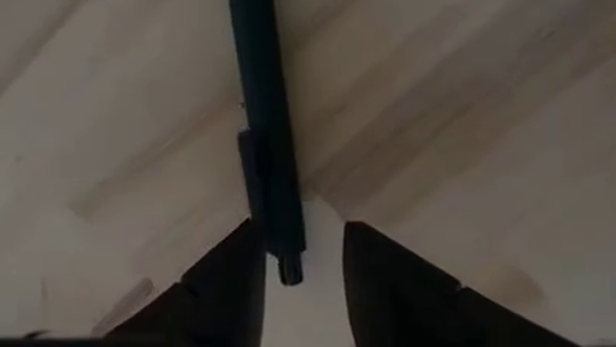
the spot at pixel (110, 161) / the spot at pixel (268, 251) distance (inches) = 1.8
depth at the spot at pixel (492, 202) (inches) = 5.2
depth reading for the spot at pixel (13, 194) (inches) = 4.9
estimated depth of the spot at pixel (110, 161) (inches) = 4.9
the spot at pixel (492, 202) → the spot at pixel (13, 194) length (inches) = 4.9
